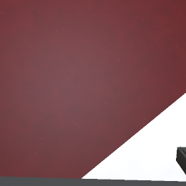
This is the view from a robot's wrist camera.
camera-to-surface at x=34, y=129 distance: 43.6 inches.
less depth (the surface at x=99, y=159 vs the surface at x=176, y=15): The surface at x=99, y=159.
camera depth of the surface at x=19, y=124: 43.7 inches.
the surface at x=113, y=124 distance from viewpoint: 44.7 inches.
distance between the surface at x=176, y=15 and the surface at x=99, y=58: 15.3 inches.
the surface at x=80, y=103 camera depth: 45.3 inches.
camera range to the surface at x=99, y=58: 47.8 inches.
range the surface at x=80, y=103 to the surface at x=113, y=124: 5.7 inches.
